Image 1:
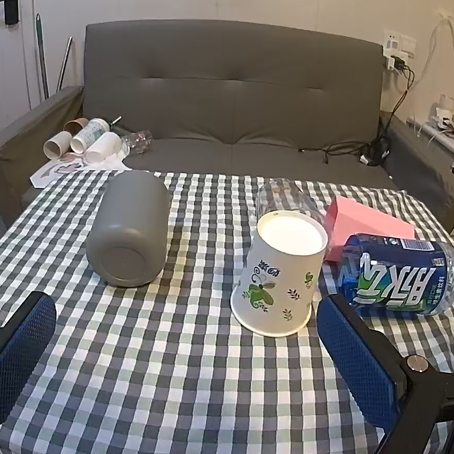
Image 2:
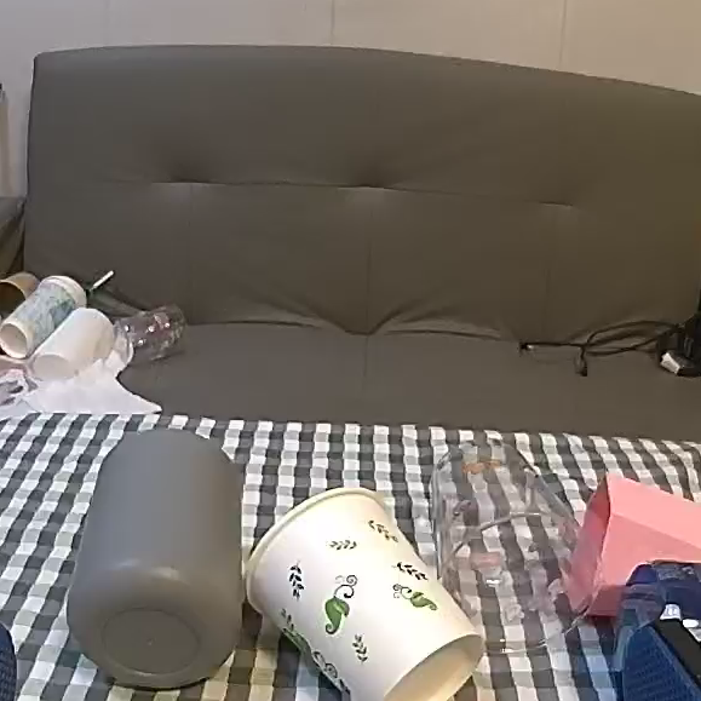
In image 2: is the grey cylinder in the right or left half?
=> left
